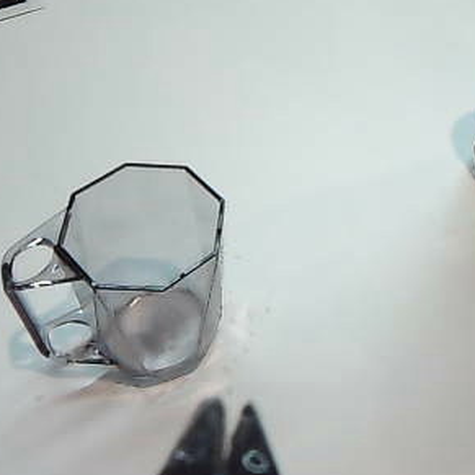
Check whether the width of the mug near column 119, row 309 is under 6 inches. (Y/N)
Y
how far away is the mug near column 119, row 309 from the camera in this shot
It's 0.34 meters away.
